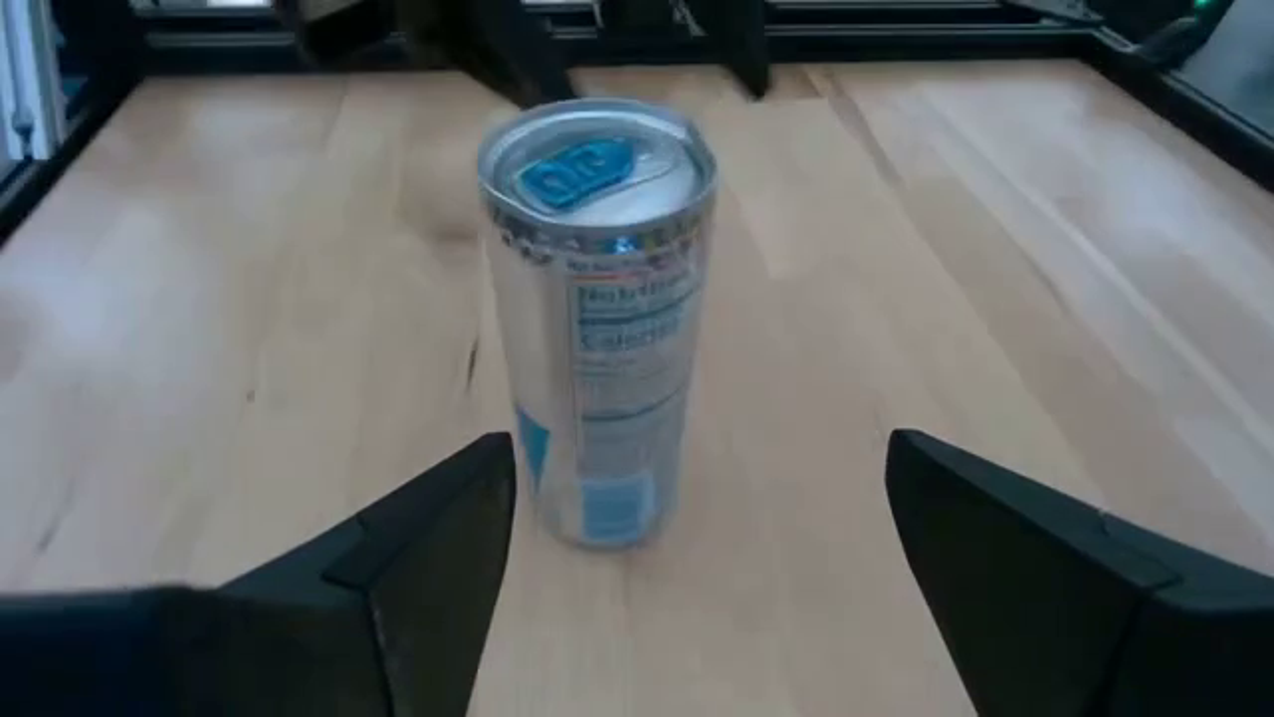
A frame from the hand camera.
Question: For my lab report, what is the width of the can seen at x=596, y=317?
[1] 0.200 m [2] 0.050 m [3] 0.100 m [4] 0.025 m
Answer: 2

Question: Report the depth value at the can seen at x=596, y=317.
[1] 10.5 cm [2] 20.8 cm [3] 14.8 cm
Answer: 3

